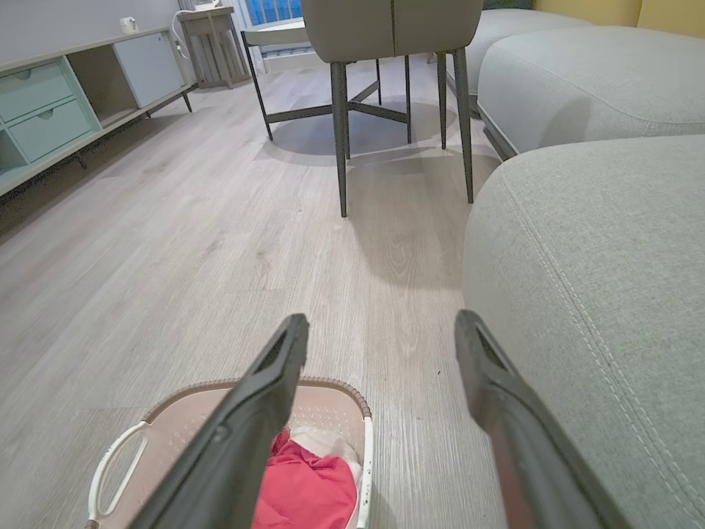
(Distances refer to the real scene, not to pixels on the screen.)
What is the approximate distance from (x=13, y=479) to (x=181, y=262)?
0.564 meters

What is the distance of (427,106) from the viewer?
175.2cm

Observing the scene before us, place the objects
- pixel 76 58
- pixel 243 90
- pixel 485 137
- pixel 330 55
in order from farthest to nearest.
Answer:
pixel 243 90 > pixel 76 58 > pixel 485 137 > pixel 330 55

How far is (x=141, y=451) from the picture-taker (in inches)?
17.46

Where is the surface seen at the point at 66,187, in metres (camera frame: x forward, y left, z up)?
(1.687, 1.293, 0.348)

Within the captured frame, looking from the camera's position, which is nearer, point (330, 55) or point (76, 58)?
point (330, 55)

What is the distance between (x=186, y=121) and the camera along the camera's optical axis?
2.316 metres

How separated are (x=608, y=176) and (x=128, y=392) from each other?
0.830m

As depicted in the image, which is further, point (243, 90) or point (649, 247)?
point (243, 90)

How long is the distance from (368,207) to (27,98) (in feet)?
4.600

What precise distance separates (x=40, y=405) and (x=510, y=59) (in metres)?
1.440

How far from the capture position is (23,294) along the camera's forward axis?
1.037 m

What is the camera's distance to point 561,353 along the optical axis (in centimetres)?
27.3

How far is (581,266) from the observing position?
29.5 centimetres

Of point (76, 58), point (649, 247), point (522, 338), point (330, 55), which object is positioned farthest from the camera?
point (76, 58)

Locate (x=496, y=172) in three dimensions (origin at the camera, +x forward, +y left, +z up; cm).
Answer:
(49.7, -20.5, 13.1)

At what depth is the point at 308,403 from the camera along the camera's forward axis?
0.480 metres

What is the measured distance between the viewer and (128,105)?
6.440 ft

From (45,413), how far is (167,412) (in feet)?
1.341

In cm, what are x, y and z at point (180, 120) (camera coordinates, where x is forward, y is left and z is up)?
(237.8, 110.7, 92.8)

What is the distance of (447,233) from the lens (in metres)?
0.919

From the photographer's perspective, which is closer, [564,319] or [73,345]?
[564,319]

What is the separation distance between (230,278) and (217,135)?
4.378 feet
